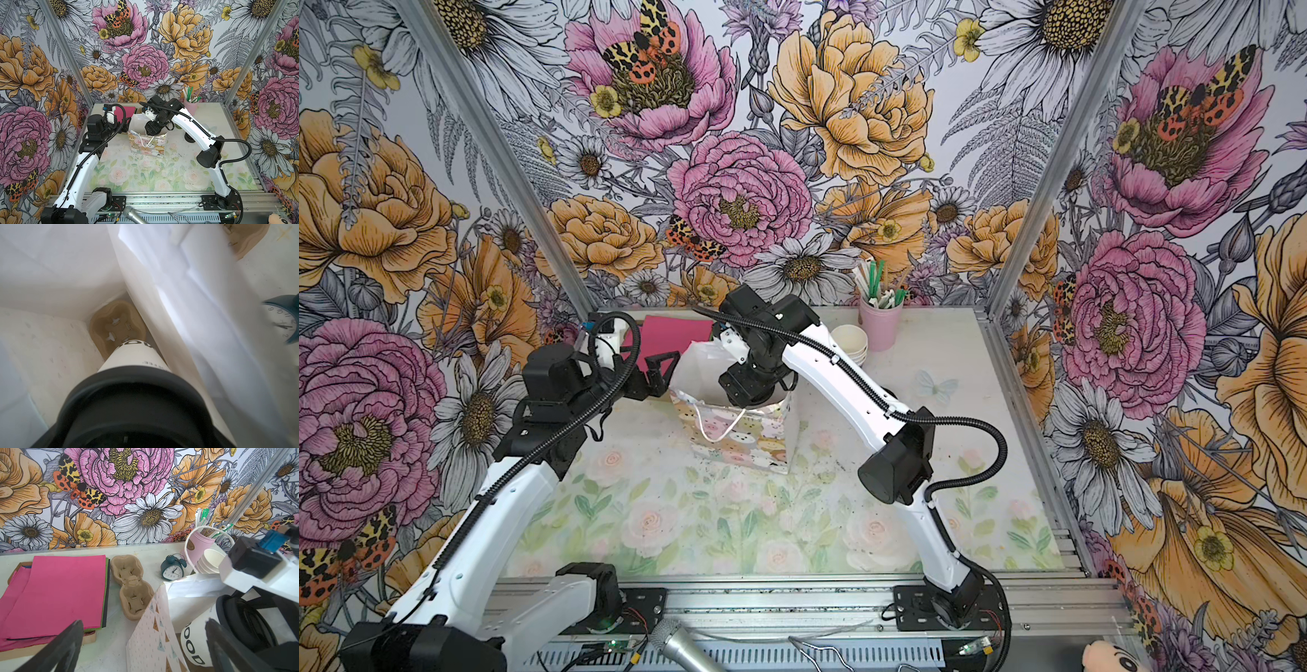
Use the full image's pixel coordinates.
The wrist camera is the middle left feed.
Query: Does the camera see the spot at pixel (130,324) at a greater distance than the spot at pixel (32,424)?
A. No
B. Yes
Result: B.
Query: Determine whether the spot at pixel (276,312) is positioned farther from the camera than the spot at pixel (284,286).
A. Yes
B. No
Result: B.
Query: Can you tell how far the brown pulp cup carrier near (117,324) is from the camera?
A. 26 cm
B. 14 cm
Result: A.
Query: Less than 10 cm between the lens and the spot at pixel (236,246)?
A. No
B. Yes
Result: A.
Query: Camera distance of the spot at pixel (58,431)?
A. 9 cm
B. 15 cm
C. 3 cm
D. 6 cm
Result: D.
